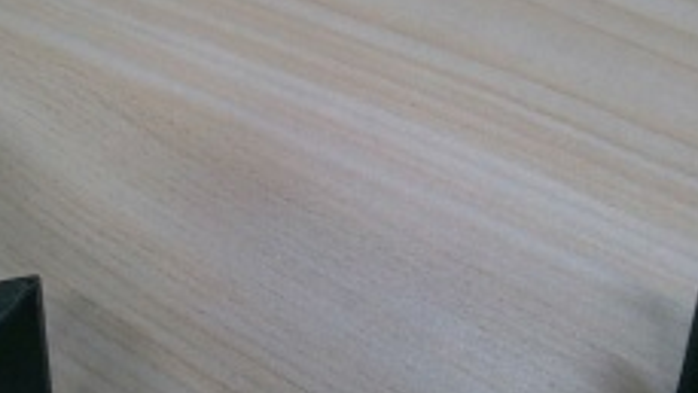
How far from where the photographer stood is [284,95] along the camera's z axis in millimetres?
131

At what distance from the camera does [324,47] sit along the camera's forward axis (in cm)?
13.8

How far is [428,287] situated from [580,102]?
5.1 cm

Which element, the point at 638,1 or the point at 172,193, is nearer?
the point at 172,193

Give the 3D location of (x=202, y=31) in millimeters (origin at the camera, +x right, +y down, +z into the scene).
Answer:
(-30, -34, 138)

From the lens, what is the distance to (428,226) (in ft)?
0.387

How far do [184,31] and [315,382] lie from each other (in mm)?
78

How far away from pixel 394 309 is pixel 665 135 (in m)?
0.064

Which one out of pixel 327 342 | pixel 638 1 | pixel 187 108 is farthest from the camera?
pixel 638 1

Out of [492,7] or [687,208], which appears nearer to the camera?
[687,208]

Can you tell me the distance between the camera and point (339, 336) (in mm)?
106

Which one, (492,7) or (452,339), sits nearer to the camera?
(452,339)

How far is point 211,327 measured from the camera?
0.347ft

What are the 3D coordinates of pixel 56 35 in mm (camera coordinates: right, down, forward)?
(-61, -33, 135)

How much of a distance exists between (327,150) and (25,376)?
0.068m

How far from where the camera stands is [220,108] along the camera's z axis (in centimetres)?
12.8

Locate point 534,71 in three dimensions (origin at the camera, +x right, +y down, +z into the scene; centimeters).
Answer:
(3.7, -2.5, 13.8)

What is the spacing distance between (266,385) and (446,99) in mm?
66

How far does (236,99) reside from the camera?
0.130m

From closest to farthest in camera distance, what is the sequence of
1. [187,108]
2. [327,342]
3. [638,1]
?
[327,342] < [187,108] < [638,1]

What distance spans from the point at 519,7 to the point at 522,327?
0.072 meters

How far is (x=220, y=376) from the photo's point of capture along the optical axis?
0.102 m

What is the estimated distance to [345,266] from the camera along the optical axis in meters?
0.113
